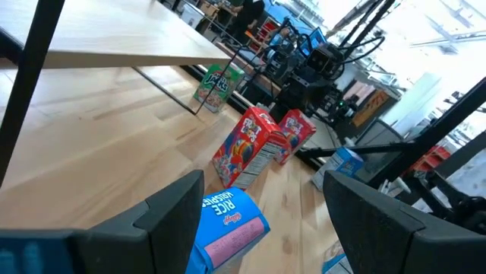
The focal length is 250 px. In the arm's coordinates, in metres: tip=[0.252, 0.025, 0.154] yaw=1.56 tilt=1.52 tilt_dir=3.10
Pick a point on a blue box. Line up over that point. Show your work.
Blue box: at (233, 227)
Going straight down, the gripper lands at: (212, 246)
Offset right in the image ≈ 0.011 m
Offset up in the image ≈ 0.017 m
Image right, in the arm's axes = (cos(yaw), sin(yaw)) = (cos(1.56), sin(1.56)) = (0.011, 1.000)
Image up, in the arm's axes = (-sin(yaw), cos(yaw)) = (-1.000, 0.011)
Move = offset right × image right + offset up × image up = 0.011 × (0.011, 1.000) + 0.017 × (-1.000, 0.011) = (-0.017, 0.011) m
New position = tip + move = (0.252, 0.025) + (-0.017, 0.011) = (0.235, 0.036) m
Length of the move = √((-0.017)² + 0.011²) = 0.02025 m
Already lined up (within 0.02 m)? 0.02025 ≥ 0.02, so no
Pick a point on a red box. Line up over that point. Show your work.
Red box: at (254, 143)
Going straight down, the gripper lands at: (212, 246)
Offset right in the image ≈ 0.055 m
Offset up in the image ≈ 0.247 m
Image right, in the arm's axes = (cos(yaw), sin(yaw)) = (cos(1.56), sin(1.56)) = (0.011, 1.000)
Image up, in the arm's axes = (-sin(yaw), cos(yaw)) = (-1.000, 0.011)
Move = offset right × image right + offset up × image up = 0.055 × (0.011, 1.000) + 0.247 × (-1.000, 0.011) = (-0.246, 0.058) m
New position = tip + move = (0.252, 0.025) + (-0.246, 0.058) = (0.006, 0.083) m
Length of the move = √((-0.246)² + 0.058²) = 0.253 m
Already lined up (within 0.02 m)? 0.253 ≥ 0.02, so no
